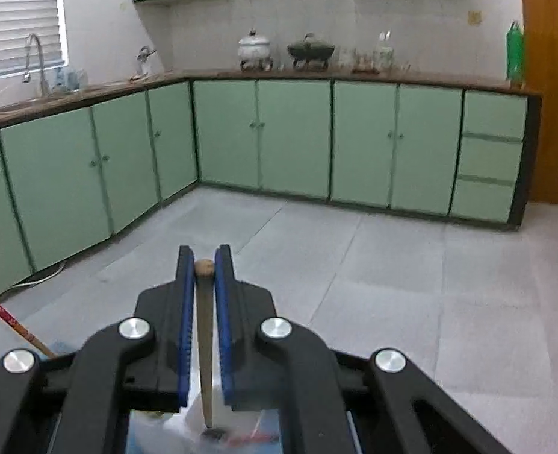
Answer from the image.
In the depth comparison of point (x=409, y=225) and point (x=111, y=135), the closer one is point (x=111, y=135).
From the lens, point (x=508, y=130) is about 1.6 m away.
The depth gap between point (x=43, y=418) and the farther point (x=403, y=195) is 2.0 m.
